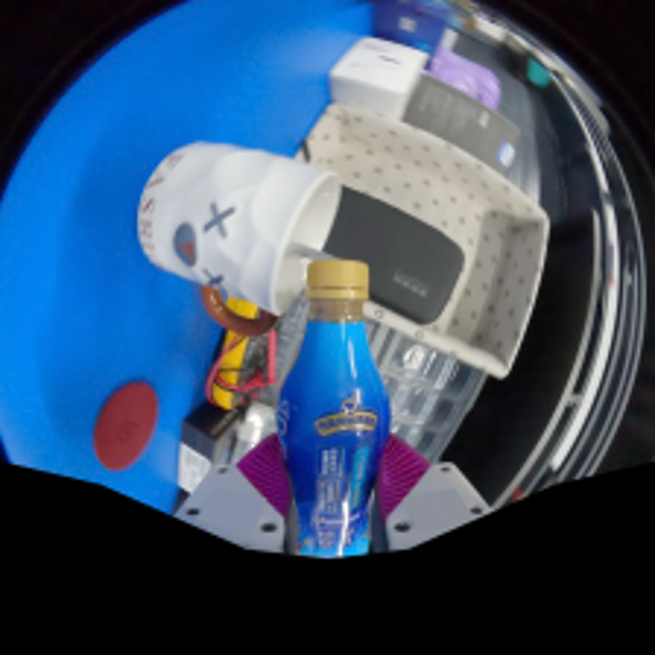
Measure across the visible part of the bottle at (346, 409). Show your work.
Real size ≈ 4.6 cm
Opposite edges: (279, 409), (387, 409)
Apparent size = 387 − 279 = 108 px
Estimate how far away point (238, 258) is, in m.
0.095
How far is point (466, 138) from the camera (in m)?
0.273
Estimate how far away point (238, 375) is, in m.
0.278
